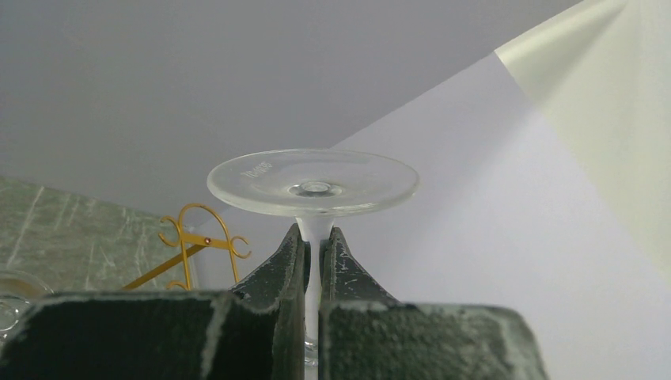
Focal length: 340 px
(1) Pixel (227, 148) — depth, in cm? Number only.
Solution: 72.4
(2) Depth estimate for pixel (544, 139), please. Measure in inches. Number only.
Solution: 27.0
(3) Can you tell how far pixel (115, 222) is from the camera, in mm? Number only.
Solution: 721
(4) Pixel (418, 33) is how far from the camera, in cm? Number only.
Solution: 63.7
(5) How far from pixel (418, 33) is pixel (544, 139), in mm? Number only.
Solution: 331
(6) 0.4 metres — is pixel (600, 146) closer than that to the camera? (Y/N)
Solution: N
